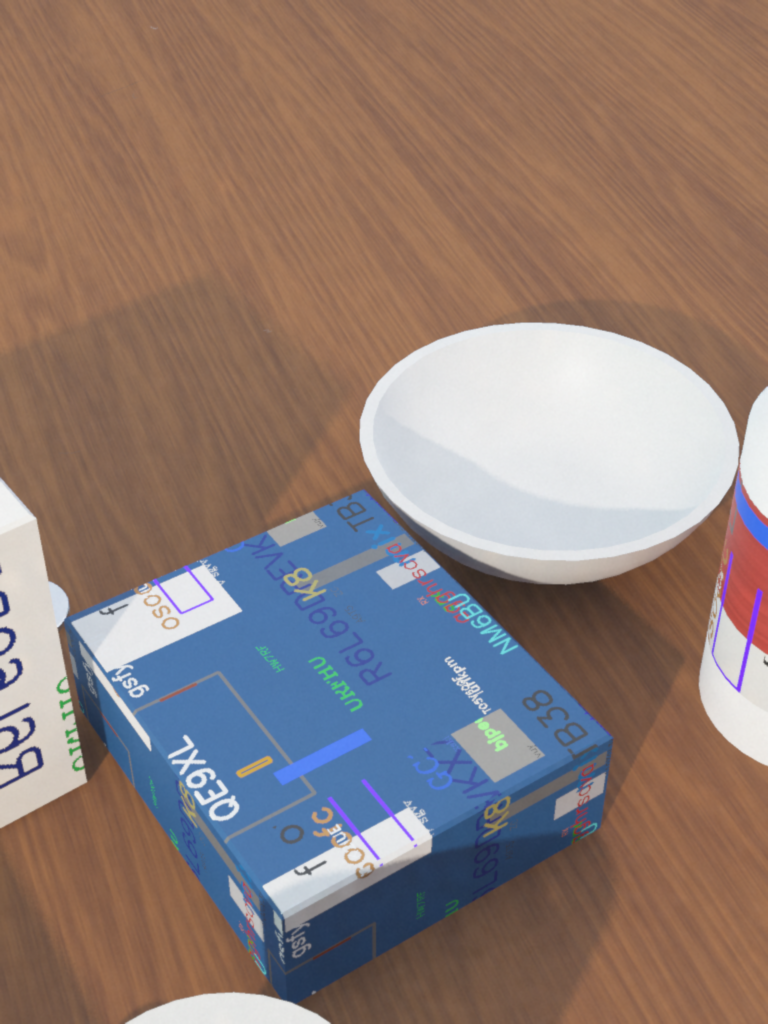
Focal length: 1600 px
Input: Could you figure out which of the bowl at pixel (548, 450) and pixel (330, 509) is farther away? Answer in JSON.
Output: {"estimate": "bowl at pixel (548, 450)"}
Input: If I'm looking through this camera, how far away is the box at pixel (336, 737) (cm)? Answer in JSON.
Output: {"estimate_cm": 30.0}
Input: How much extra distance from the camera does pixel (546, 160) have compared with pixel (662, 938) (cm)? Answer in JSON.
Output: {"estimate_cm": 21.9}
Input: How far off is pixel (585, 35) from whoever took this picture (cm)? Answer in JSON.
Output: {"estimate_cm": 58.8}
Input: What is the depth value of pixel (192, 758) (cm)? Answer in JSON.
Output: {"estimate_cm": 29.6}
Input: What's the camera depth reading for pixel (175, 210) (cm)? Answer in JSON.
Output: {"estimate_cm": 49.6}
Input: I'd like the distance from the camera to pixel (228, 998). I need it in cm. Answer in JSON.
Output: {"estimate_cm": 23.1}
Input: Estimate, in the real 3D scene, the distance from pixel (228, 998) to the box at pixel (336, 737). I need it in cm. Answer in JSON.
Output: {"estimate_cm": 7.5}
